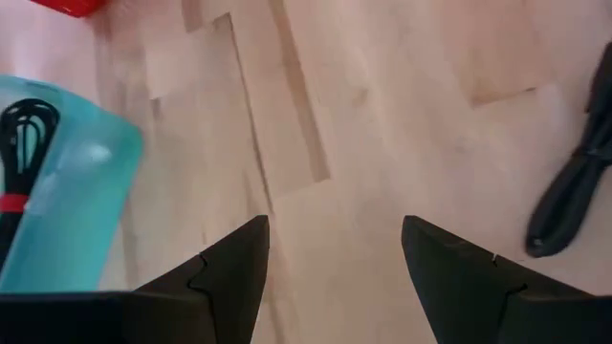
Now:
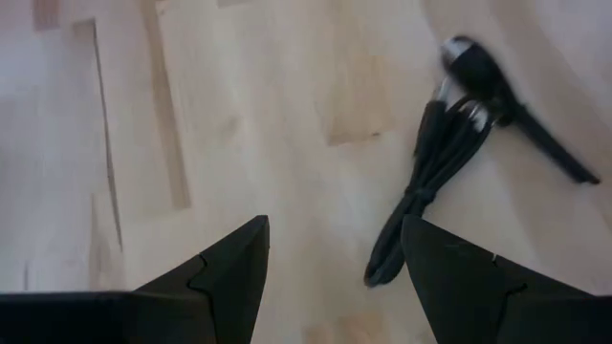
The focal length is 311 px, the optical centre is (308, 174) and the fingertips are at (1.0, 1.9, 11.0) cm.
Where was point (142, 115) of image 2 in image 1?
[277, 93]
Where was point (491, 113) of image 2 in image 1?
out of view
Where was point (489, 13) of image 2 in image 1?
out of view
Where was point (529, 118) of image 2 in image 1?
out of view
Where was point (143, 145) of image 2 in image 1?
[282, 121]
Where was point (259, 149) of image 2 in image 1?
[393, 118]
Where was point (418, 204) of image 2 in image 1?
[594, 167]
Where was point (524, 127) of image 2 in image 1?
out of view
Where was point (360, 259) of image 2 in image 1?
[515, 229]
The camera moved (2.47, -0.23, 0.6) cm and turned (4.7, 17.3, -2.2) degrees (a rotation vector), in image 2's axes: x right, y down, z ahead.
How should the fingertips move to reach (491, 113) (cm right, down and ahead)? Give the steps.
In image 1: out of view, so can't triangulate
Depth by eye ≈ 18.7 cm
Right of the camera ≈ 11.2 cm
Down from the camera ≈ -3.8 cm
Offset = (right, down, depth) - fingertips = (11.2, -3.8, 18.7) - (1.0, 1.9, 11.0) = (10.2, -5.7, 7.7) cm
Is that point where the fingertips would close? no
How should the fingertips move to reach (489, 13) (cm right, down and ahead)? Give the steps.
In image 1: out of view, so can't triangulate
Depth by eye ≈ 21.8 cm
Right of the camera ≈ 12.8 cm
Down from the camera ≈ -11.5 cm
Offset = (right, down, depth) - fingertips = (12.8, -11.5, 21.8) - (1.0, 1.9, 11.0) = (11.8, -13.4, 10.8) cm
Is that point where the fingertips would close? no
